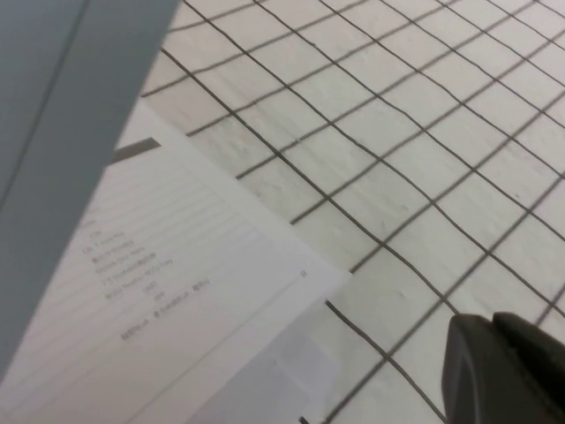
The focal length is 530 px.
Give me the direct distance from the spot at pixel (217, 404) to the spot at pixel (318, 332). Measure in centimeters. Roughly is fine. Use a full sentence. Measured in 3D, the distance from the spot at pixel (217, 404) to the spot at pixel (318, 332) is 6 cm.
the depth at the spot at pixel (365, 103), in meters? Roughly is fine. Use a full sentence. The estimated depth of the spot at pixel (365, 103) from the camera is 0.38 m.
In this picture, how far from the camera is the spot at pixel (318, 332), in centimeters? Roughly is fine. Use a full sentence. Seen from the camera, the spot at pixel (318, 332) lies at a depth of 25 cm.
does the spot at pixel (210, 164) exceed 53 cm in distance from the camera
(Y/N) N
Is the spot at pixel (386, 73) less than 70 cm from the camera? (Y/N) Y
